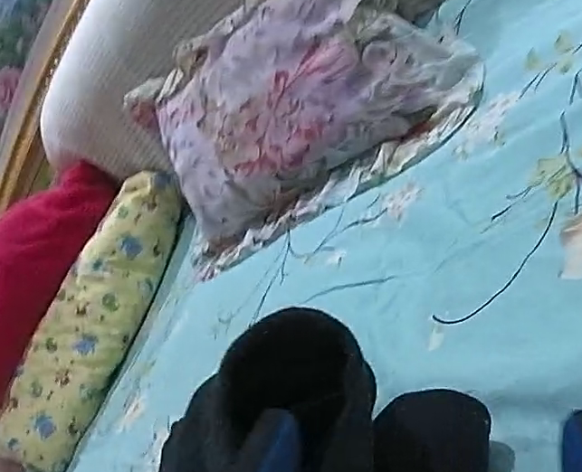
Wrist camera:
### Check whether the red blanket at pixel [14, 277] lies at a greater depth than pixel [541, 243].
yes

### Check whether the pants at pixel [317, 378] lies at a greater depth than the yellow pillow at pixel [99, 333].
no

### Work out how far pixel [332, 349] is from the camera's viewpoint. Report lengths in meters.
0.156 meters

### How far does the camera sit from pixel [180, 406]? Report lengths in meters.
0.523 meters

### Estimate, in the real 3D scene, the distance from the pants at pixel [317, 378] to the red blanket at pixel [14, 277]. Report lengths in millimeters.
793 millimeters

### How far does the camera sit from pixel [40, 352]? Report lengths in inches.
30.8 inches

